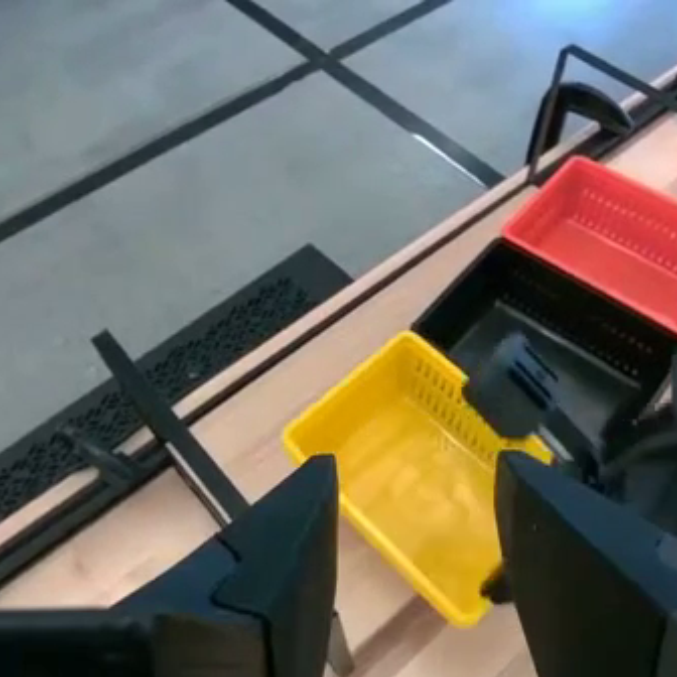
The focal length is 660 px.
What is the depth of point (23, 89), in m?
2.186
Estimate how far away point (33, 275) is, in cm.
174.6
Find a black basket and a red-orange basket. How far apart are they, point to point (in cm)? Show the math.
Black basket: pixel (605, 349), depth ≈ 49.0 cm
Red-orange basket: pixel (605, 228), depth ≈ 53.9 cm
Difference in the image plane ≈ 10.4 cm
Depth difference = 53.9 − 49.0 = 4.9 cm
Straight-line distance = √(difference in the image plane² + depth difference²) = √(10.4² + 4.9²) = 11.5 cm
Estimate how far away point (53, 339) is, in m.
1.628
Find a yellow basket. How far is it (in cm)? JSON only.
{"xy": [414, 444], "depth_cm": 47.2}
